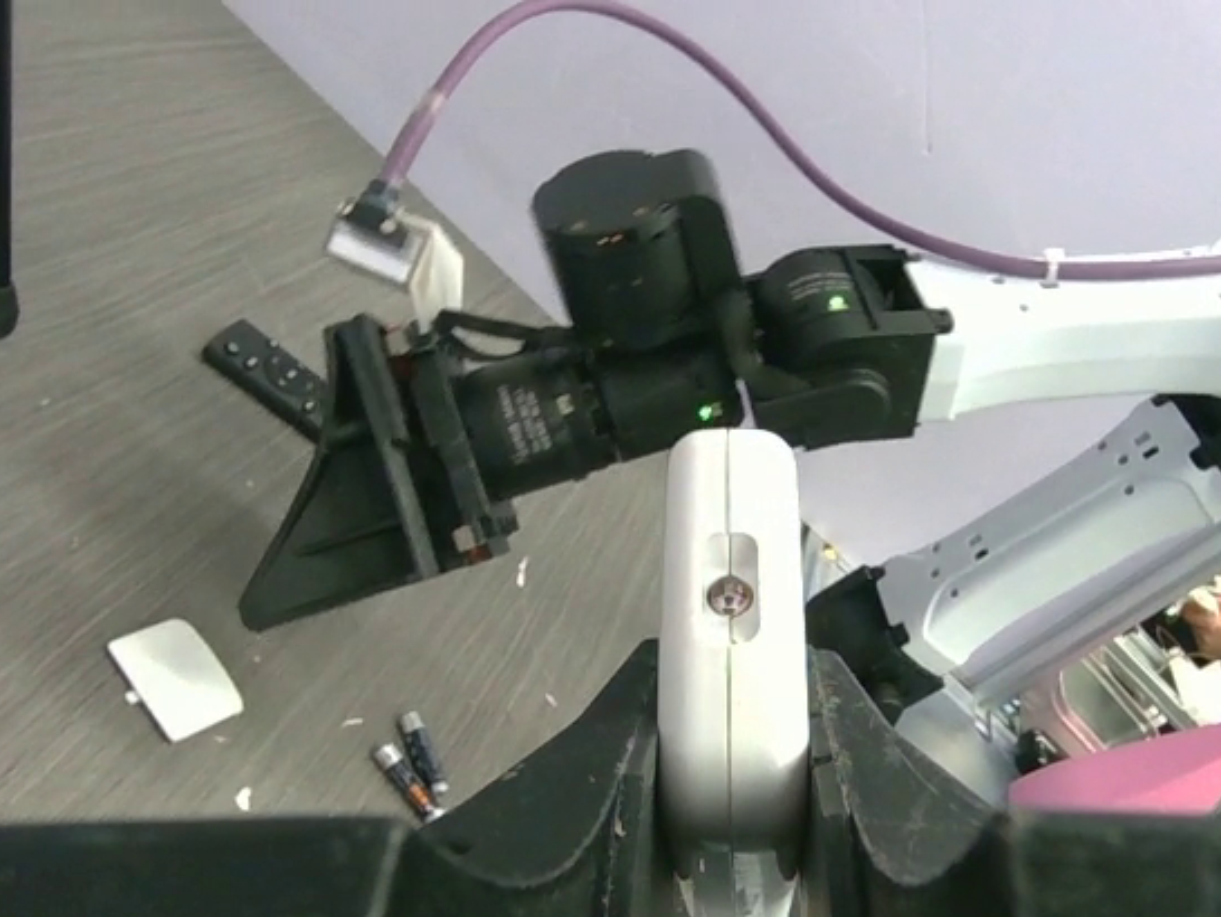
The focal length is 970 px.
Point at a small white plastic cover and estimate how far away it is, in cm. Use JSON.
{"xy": [166, 660], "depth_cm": 40.0}
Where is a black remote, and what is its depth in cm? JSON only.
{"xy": [258, 367], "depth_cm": 52.0}
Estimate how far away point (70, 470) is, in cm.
42.0
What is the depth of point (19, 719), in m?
0.348
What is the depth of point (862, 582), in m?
0.587
